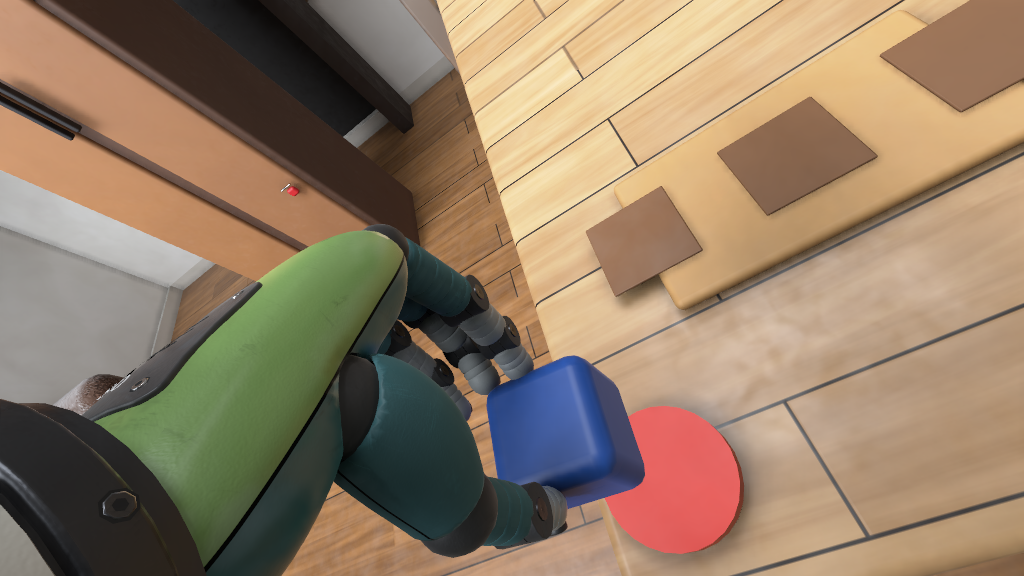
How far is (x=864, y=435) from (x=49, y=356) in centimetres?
376.5

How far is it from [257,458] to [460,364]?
0.133 m

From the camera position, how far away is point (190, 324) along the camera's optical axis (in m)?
3.190

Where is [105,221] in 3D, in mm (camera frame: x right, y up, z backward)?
(-2583, 423, -2912)

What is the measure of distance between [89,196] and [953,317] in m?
2.104

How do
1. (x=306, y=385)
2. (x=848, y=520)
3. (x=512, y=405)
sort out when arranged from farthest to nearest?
(x=848, y=520), (x=512, y=405), (x=306, y=385)

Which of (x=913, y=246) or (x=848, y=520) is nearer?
(x=848, y=520)

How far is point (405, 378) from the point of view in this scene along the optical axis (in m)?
0.100

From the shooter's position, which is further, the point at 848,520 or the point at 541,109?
the point at 541,109

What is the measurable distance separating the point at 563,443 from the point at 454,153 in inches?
89.57

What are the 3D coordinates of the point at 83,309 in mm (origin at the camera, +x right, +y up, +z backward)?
(-2736, -137, -2926)

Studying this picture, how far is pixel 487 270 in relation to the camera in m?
1.841

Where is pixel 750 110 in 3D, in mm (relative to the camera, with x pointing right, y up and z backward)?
(221, 165, -425)

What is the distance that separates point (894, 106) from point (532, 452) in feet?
1.310

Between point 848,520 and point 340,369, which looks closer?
point 340,369

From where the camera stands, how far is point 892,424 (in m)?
0.293

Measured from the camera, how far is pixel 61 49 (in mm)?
1186

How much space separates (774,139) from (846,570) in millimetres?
324

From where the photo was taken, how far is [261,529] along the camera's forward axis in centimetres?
6.8

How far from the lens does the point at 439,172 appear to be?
90.75 inches

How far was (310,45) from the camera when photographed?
2.180 metres

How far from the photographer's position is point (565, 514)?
6.41 inches

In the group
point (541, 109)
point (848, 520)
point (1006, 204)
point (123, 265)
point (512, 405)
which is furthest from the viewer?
point (123, 265)
